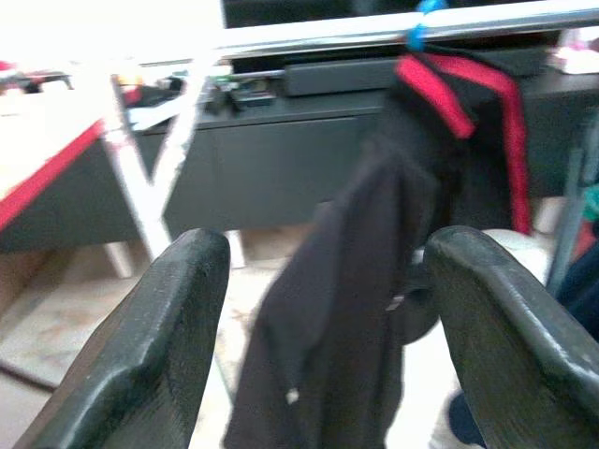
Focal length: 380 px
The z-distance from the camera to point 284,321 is 272 millimeters.
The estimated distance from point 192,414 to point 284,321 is 202 millimeters.
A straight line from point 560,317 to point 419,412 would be 955 millimeters long.
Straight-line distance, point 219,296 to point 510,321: 63 millimeters.
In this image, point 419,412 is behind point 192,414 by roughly 806 millimeters.
